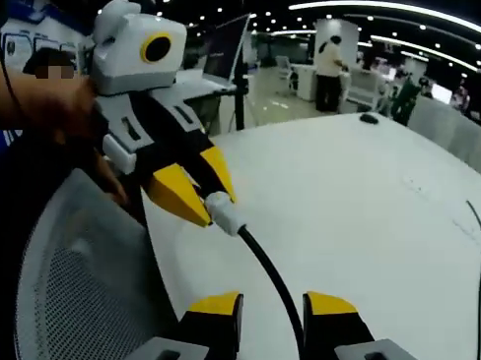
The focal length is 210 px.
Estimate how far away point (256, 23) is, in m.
4.584
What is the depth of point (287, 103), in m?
3.856
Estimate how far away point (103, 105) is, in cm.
10.9
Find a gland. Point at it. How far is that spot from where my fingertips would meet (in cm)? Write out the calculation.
Where the fingertips would meet: at (269, 288), depth ≈ 12.5 cm
Gland: at (221, 212), depth ≈ 13.4 cm
Ahead = object depth - fingertip depth = 13.4 - 12.5 = 0.9 cm
Right of the fingertips ≈ -3.1 cm
Down from the fingertips ≈ -4.9 cm
Straight-line distance = sqrt(ahead^2 + right^2 + down^2) = sqrt(0.9^2 + (-3.1)^2 + (-4.9)^2) = 5.9 cm
